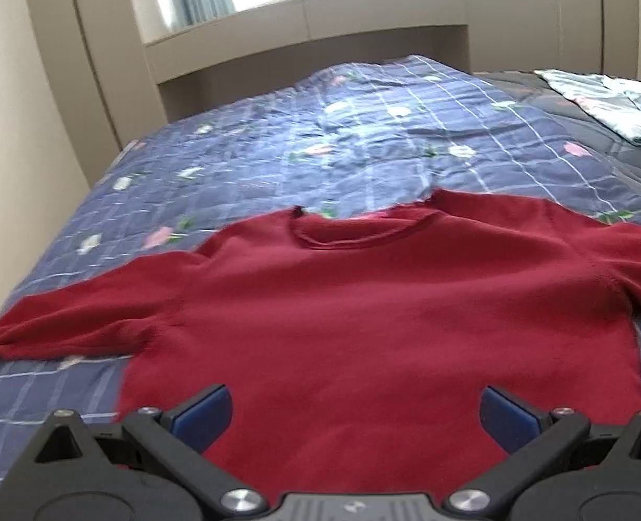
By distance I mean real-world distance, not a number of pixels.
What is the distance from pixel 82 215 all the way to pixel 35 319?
0.384 m

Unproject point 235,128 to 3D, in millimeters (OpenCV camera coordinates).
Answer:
(-213, -326, 903)

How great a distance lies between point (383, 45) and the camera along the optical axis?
62.52 inches

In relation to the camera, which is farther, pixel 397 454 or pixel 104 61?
pixel 104 61

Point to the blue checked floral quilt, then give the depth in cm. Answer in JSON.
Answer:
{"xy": [257, 166], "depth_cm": 65.9}

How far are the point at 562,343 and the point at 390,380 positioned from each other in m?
0.124

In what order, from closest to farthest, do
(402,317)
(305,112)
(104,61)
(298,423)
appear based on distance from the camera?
1. (298,423)
2. (402,317)
3. (305,112)
4. (104,61)

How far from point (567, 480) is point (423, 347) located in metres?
0.205

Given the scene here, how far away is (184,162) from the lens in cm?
77.5

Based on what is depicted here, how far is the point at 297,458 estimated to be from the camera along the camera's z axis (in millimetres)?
216

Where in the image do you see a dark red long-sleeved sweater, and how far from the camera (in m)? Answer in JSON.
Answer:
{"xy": [394, 317], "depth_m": 0.282}

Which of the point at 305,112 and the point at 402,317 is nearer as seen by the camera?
the point at 402,317

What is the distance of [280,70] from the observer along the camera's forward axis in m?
1.686

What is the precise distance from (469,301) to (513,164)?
287 mm

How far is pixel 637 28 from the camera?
1.252m

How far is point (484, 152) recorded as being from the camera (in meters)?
0.513

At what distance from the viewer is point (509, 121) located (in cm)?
57.8

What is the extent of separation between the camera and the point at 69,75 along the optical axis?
1421mm

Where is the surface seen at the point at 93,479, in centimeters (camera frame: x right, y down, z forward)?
(-4.5, 4.0, 5.7)
